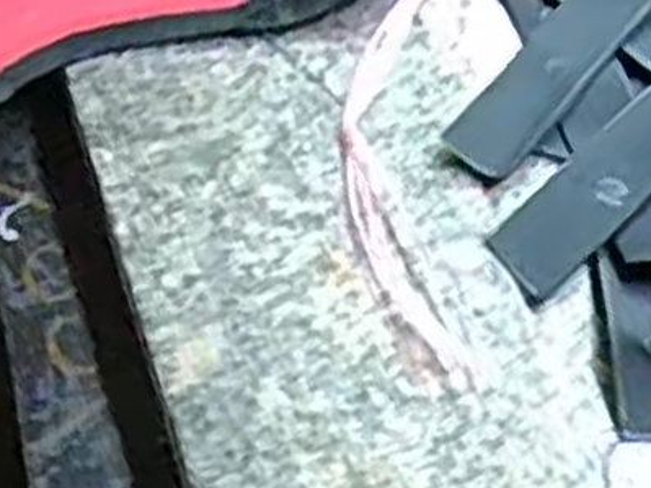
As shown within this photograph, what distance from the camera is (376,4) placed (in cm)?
40.3

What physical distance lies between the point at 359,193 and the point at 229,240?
0.04m

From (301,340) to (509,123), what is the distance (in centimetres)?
9.6

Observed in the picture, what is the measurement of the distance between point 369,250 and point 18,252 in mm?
105

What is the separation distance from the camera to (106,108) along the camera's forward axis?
376 mm

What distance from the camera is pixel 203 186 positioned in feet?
1.21

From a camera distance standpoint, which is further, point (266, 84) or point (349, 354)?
point (266, 84)

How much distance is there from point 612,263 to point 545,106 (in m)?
0.06

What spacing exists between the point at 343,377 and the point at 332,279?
0.096 ft

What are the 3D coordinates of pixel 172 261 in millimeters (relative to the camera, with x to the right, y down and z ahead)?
(-43, 5, 354)

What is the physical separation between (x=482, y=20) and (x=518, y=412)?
136mm

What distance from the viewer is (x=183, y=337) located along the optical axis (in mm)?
344

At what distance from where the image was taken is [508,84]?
39.2 centimetres

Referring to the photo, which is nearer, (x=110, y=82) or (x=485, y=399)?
(x=485, y=399)

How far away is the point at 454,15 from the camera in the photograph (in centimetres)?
41.1

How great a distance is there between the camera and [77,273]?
0.37 meters

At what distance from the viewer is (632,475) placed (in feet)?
1.11

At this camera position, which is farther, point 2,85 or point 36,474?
point 2,85

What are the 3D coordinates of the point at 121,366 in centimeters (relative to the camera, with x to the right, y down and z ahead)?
(-5.8, 3.5, 35.7)

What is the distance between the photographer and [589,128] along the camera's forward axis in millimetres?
382

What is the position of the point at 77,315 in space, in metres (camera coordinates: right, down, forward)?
(-0.072, 0.021, 0.365)
